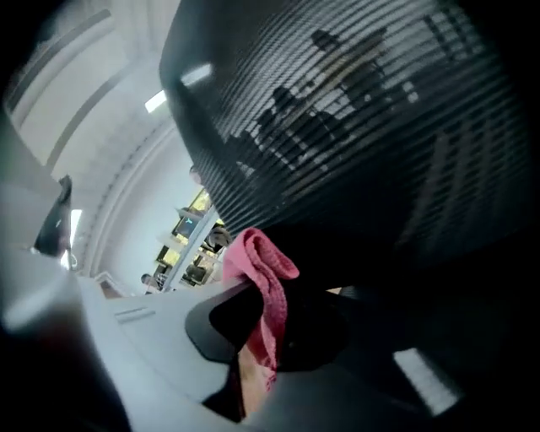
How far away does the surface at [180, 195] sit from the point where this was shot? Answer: About 2.46 m
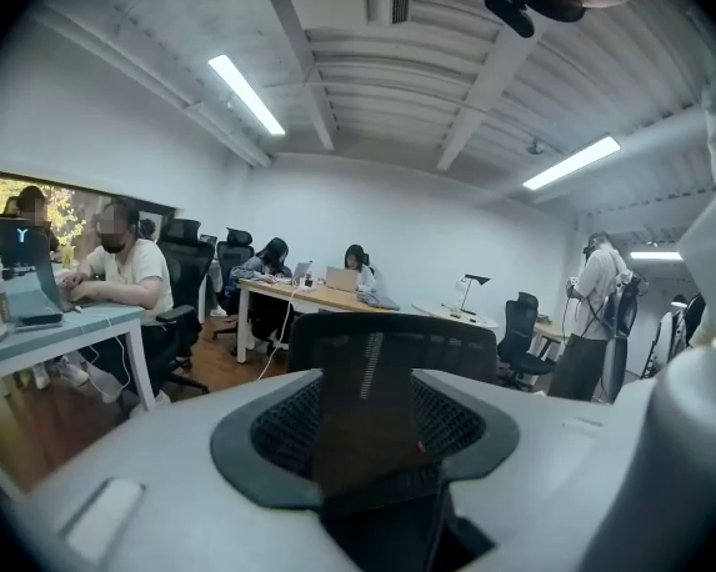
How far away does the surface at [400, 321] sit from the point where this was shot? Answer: About 0.36 m
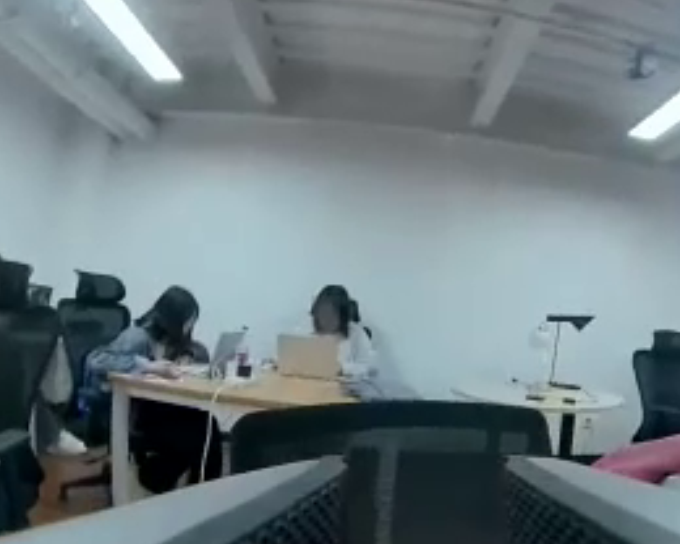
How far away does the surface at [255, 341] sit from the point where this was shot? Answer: About 2.90 m
